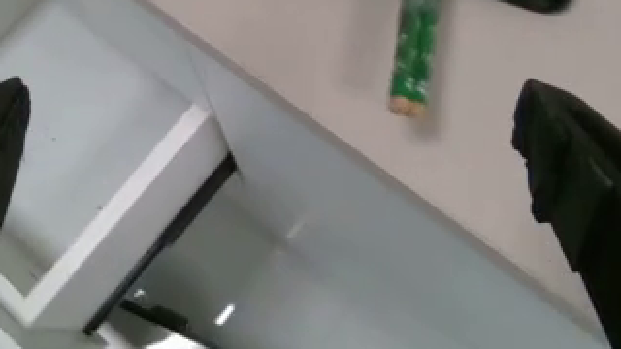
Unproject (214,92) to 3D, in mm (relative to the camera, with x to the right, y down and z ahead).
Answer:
(-60, -50, 384)

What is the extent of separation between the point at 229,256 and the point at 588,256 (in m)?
0.905

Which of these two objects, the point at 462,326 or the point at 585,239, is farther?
the point at 462,326

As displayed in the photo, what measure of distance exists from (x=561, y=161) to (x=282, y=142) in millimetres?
268

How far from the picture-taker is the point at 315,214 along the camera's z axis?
20.04 inches

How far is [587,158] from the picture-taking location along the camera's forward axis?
4.17 inches

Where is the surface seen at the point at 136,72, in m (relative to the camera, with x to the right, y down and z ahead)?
(-0.192, -0.111, 0.677)

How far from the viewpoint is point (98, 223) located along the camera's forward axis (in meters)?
0.504

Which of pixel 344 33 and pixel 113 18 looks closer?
pixel 344 33

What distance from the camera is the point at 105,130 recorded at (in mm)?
667

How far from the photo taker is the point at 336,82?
0.247 m

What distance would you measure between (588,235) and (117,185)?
59.8 centimetres

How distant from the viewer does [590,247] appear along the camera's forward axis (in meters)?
0.107

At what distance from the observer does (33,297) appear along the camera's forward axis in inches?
19.36

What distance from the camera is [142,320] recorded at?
773 mm

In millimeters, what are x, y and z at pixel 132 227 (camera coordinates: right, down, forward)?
(-157, 47, 548)

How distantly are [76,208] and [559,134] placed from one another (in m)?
0.610

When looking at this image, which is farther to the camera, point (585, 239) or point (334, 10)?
point (334, 10)

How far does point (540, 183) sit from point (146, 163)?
1.418 ft

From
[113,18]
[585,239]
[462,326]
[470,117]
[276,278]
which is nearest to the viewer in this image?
[585,239]

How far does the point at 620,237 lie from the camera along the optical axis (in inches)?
3.87

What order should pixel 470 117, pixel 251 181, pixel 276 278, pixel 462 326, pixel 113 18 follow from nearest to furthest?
pixel 470 117
pixel 113 18
pixel 462 326
pixel 251 181
pixel 276 278

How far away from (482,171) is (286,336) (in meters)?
0.775
